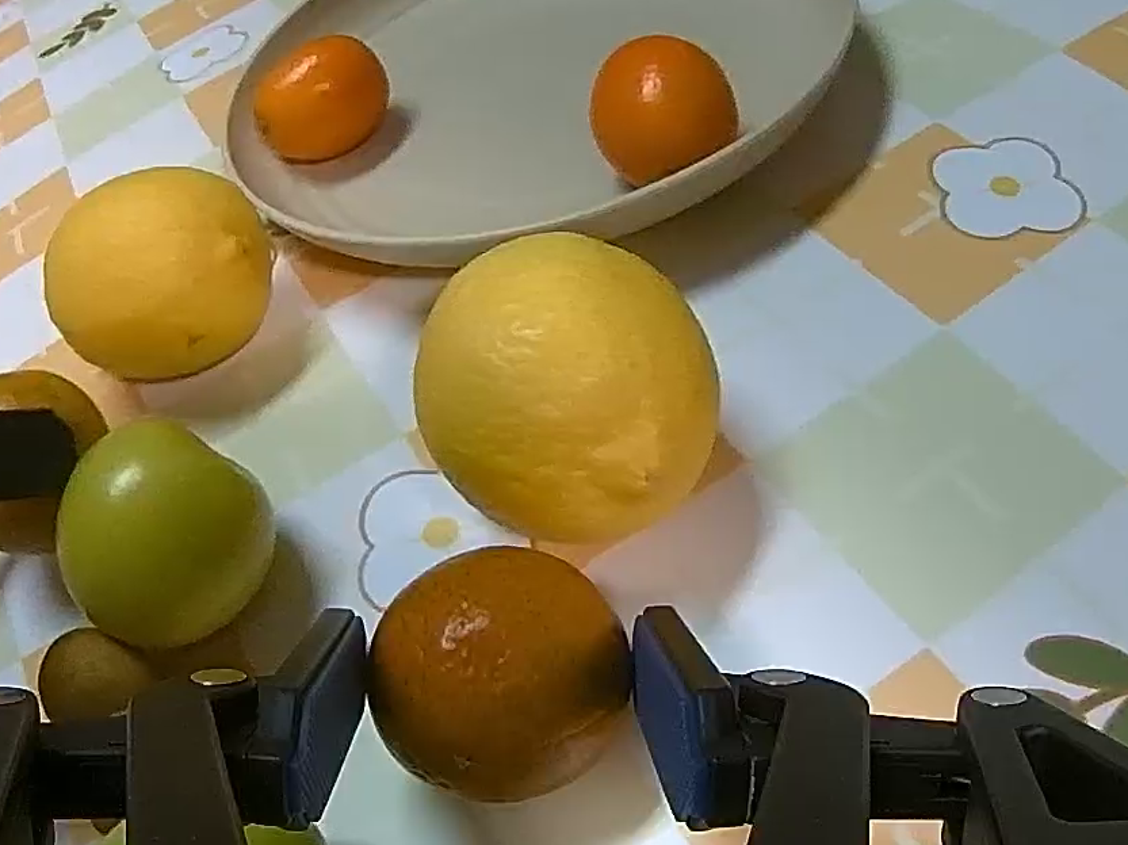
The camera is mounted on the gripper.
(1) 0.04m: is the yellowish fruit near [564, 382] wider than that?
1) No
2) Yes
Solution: 2)
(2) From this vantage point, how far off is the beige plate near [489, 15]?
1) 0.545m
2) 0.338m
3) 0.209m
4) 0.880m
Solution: 2)
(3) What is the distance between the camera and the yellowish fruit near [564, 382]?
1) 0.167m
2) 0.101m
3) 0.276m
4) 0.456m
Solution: 1)
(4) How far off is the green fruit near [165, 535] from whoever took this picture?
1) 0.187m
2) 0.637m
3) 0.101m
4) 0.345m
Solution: 1)
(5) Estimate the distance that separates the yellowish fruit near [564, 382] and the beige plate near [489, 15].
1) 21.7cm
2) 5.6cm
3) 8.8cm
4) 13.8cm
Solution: 1)
